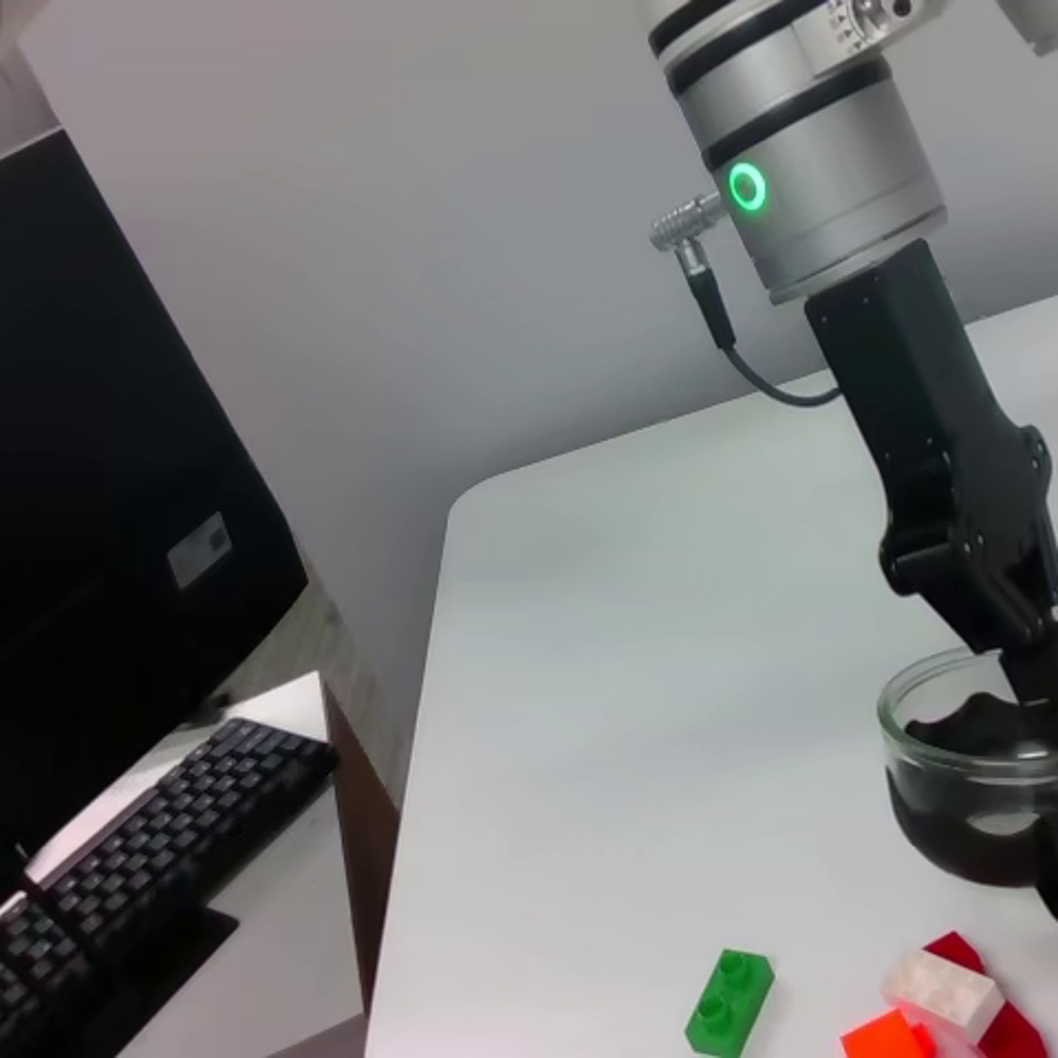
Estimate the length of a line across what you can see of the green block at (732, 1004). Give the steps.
Real size ≈ 1.8 cm
Edge pixels: (704, 991), (758, 1016)
Size in pixels = sqrt((758 - 704)^2 + (1016 - 991)^2) = 60 px
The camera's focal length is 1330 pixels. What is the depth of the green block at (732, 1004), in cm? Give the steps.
Distance = focal length * real size / size in pixels = 1330 * 1.8 / 60 = 39.9 cm
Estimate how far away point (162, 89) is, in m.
0.674
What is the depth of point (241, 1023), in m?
0.757
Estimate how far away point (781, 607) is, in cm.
58.0
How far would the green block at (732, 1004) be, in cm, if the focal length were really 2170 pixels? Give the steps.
Distance = focal length * real size / size in pixels = 2170 * 1.8 / 60 = 65.1 cm
